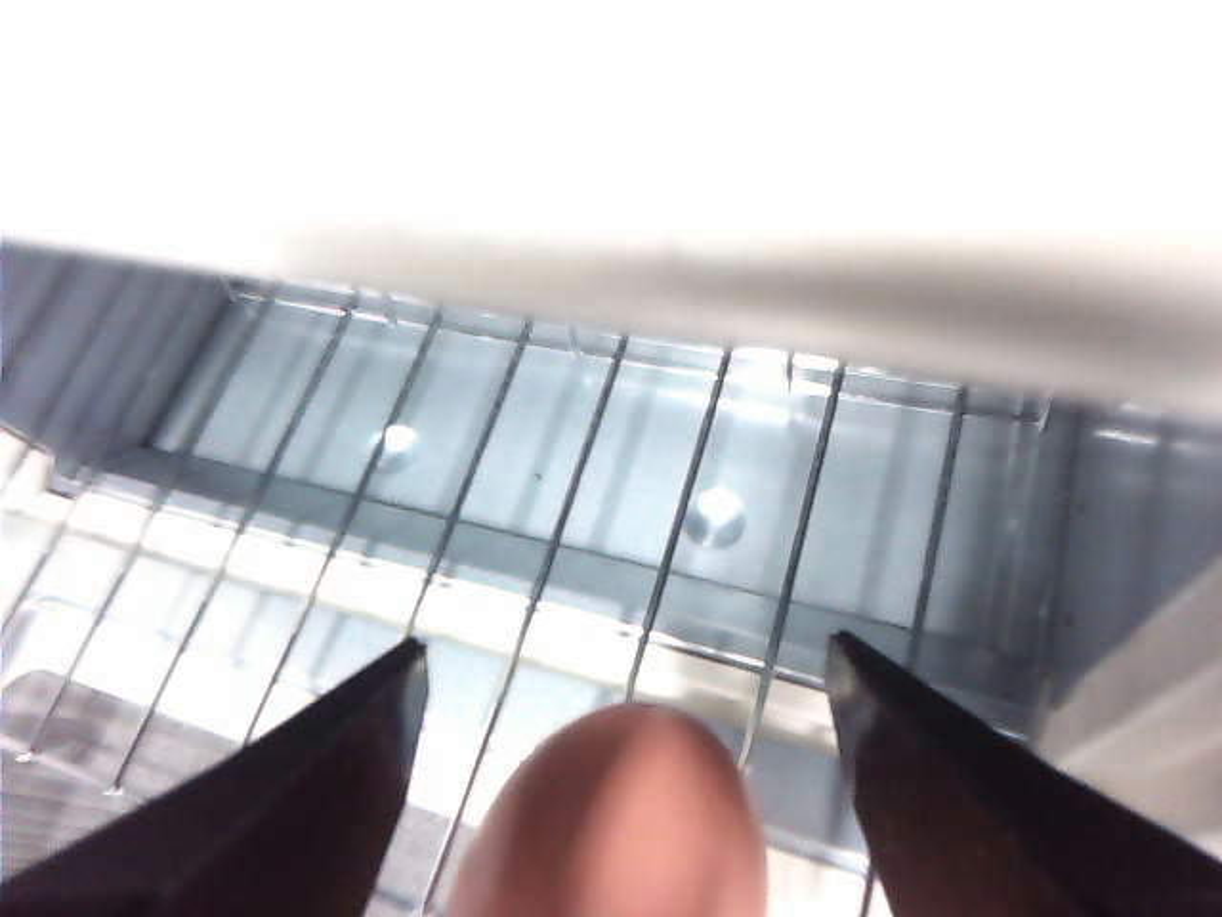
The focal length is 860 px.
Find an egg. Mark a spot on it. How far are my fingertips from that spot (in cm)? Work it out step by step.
Where the fingertips would meet: at (633, 662), depth ≈ 12.3 cm
Egg: at (611, 824), depth ≈ 12.8 cm
Forward = object depth - fingertip depth = 12.8 - 12.3 = 0.5 cm
Right of the fingertips ≈ -0.3 cm
Down from the fingertips ≈ 2.5 cm
Total distance = √(forward² + right² + down²) = √(0.5² + (-0.3)² + 2.5²) = 2.6 cm
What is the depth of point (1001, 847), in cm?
7.6
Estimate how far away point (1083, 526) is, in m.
0.212
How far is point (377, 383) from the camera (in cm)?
27.2
